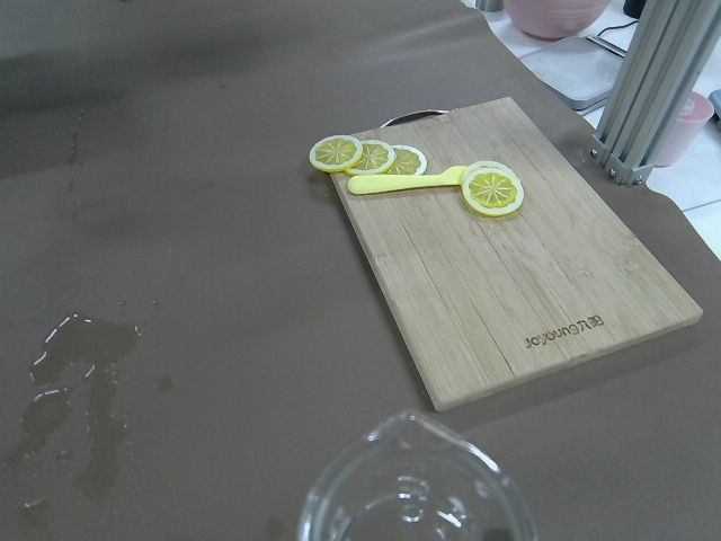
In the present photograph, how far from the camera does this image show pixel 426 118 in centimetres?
61.6

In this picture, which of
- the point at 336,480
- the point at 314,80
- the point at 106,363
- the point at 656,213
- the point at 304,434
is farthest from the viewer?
the point at 314,80

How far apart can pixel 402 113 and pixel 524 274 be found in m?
0.28

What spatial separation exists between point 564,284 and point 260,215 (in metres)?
0.30

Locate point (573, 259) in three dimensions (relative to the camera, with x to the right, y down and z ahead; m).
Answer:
(0.190, -0.008, 0.466)

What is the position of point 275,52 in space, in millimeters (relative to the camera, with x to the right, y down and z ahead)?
(-122, -305, 734)

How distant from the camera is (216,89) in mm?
680

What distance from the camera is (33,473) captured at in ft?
1.24

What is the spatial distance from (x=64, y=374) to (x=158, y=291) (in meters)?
0.10

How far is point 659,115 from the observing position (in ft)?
1.54

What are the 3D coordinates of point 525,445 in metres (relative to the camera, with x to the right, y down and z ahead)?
(0.120, 0.130, 0.382)

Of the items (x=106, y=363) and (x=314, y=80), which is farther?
(x=314, y=80)

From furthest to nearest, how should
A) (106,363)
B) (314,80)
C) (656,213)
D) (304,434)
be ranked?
(314,80), (656,213), (106,363), (304,434)

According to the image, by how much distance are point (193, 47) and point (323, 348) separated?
1.758 ft

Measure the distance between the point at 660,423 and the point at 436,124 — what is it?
0.37 meters

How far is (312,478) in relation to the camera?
37.2cm

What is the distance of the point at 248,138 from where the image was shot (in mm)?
614

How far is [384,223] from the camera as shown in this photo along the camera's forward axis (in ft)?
1.64

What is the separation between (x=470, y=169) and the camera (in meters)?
0.52

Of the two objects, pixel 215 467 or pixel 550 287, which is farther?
pixel 550 287

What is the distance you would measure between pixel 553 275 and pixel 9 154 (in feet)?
2.02

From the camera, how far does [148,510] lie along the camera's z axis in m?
0.36

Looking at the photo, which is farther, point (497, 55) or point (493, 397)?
point (497, 55)
